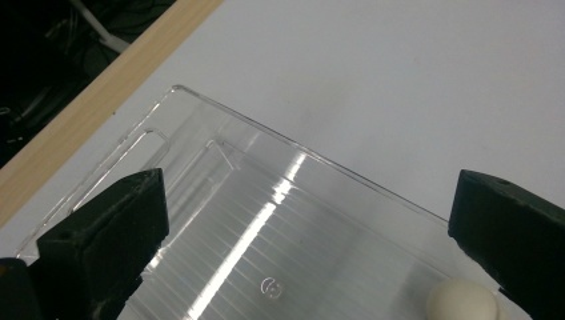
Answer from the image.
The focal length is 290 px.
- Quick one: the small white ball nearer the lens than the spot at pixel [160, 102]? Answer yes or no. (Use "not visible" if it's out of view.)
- yes
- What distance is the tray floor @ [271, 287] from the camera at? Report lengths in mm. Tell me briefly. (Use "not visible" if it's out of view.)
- The depth at the tray floor @ [271, 287] is 210 millimeters.
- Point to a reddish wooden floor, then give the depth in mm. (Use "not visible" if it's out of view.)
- not visible
